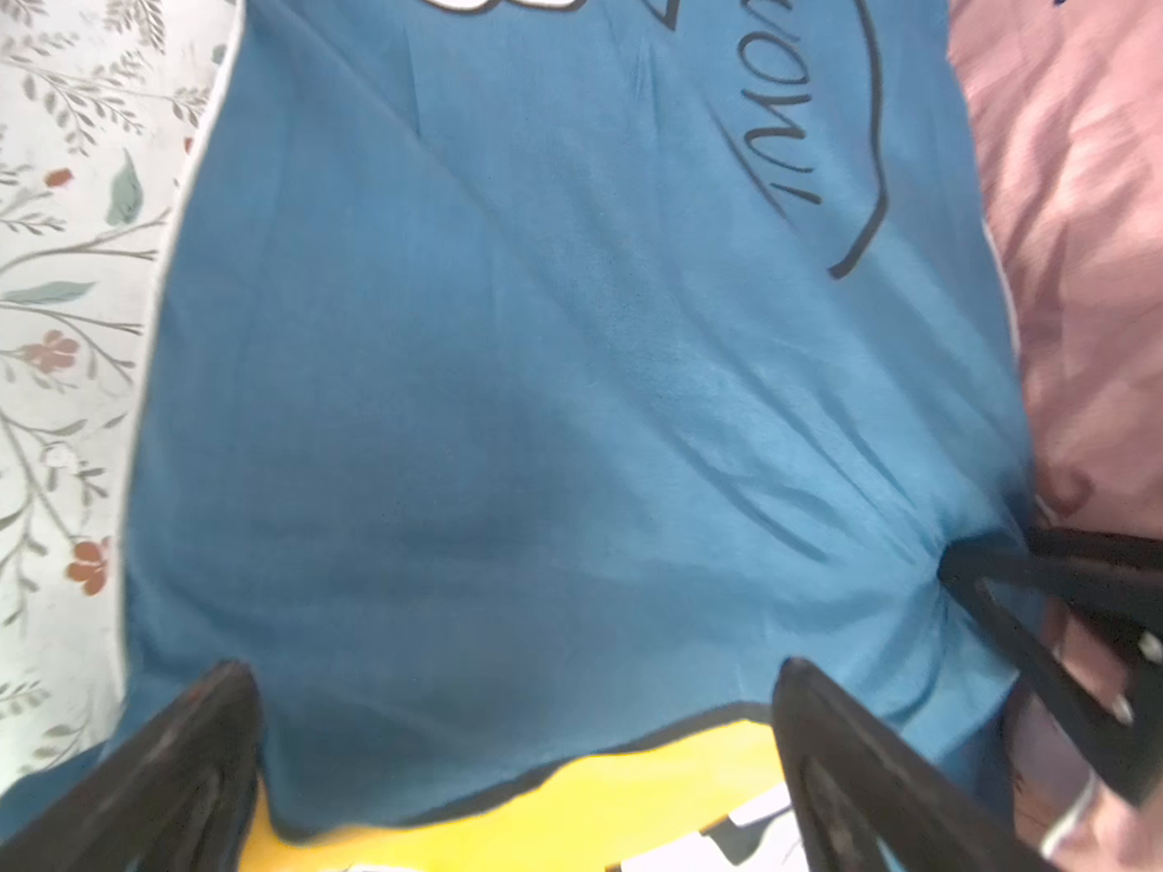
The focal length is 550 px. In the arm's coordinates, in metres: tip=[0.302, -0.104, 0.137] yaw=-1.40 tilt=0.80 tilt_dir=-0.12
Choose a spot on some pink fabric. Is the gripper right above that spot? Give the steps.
Pink fabric: at (1160, 98)
Where the gripper would land: (443, 612)
Error right in the image: about 0.282 m
Error up in the image: about 0.196 m
Image right, in the arm's axes = (cos(yaw), sin(yaw)) = (cos(-1.40), sin(-1.40)) = (0.170, -0.985)
Image up, in the arm's axes = (-sin(yaw), cos(yaw)) = (0.985, 0.170)
Move = error right * image right + error up * image up = 0.282 * (0.170, -0.985) + 0.196 * (0.985, 0.170) = (0.241, -0.244) m
New position = tip + move = (0.302, -0.104) + (0.241, -0.244) = (0.543, -0.348) m
Length of the move = sqrt(0.241^2 + (-0.244)^2) = 0.343 m
Lined up (within 0.02 m)? 0.343 >= 0.02, so no
